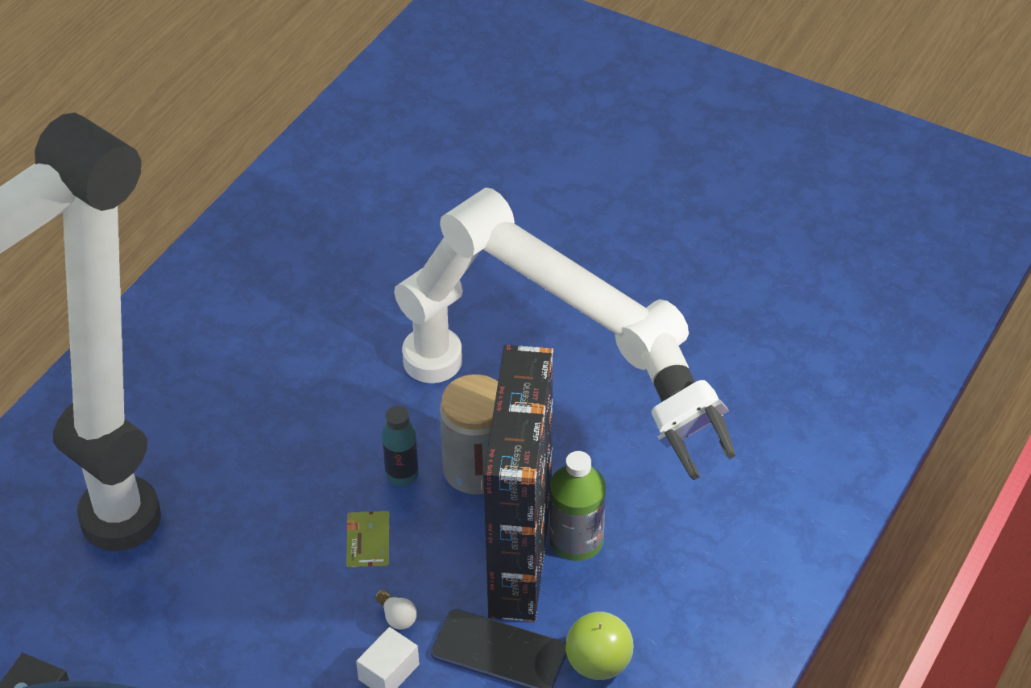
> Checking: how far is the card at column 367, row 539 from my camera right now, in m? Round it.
2.5
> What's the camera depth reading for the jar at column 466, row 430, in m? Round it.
2.4
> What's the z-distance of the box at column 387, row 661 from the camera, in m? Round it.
2.3
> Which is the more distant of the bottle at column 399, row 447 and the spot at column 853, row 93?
spot at column 853, row 93
